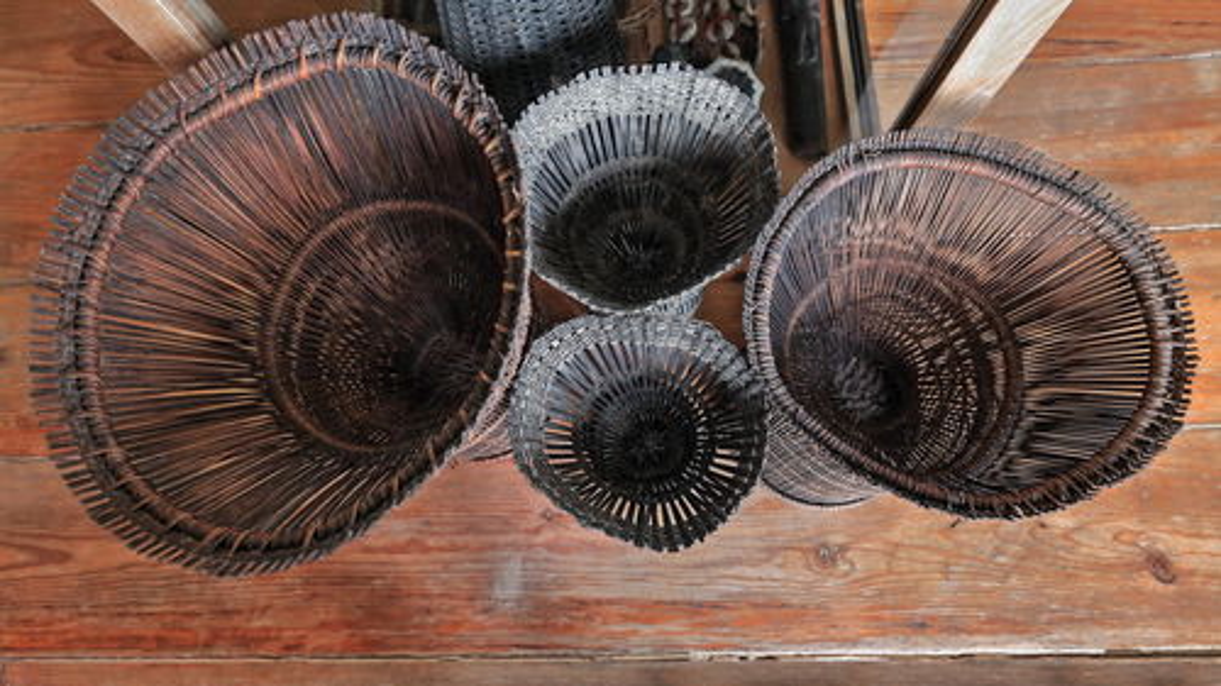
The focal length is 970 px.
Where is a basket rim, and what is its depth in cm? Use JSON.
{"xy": [125, 184], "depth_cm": 66.6}
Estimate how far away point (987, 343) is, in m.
0.76
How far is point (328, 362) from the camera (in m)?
0.77
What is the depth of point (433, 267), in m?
0.78
